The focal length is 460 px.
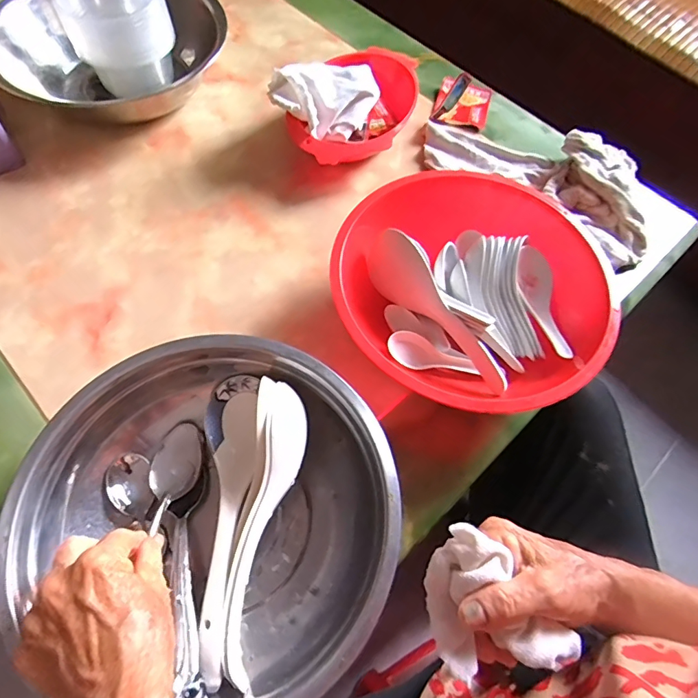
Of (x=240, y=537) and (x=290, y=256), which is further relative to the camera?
(x=290, y=256)

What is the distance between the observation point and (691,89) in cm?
83.9

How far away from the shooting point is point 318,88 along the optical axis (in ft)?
1.752

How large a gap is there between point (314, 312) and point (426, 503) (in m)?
0.208

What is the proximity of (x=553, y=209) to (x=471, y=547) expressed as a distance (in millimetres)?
331

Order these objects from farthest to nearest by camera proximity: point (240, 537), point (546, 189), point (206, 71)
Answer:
point (206, 71) > point (546, 189) > point (240, 537)

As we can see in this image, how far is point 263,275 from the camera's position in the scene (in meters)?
0.483

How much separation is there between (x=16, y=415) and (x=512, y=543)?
420 millimetres

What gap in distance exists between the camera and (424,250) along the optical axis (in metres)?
0.466

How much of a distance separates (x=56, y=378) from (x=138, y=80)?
403 millimetres

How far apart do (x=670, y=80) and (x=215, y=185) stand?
0.842 meters

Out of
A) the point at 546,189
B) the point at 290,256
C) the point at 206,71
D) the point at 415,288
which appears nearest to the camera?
the point at 415,288

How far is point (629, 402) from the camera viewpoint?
985 millimetres

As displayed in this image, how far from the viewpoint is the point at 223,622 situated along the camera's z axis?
0.311m

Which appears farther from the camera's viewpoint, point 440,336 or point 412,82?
point 412,82

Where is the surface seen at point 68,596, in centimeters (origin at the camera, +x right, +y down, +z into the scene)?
(-15.2, 13.5, 25.1)

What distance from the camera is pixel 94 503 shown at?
36.2cm

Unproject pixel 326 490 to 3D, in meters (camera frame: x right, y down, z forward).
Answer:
(-0.018, 0.117, 0.382)

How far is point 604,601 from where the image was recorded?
296mm

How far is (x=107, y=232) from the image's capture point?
49.8 cm

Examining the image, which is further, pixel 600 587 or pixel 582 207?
pixel 582 207

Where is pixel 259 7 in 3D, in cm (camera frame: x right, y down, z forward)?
(-13.8, -52.7, 71.3)

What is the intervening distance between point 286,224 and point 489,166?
0.260m
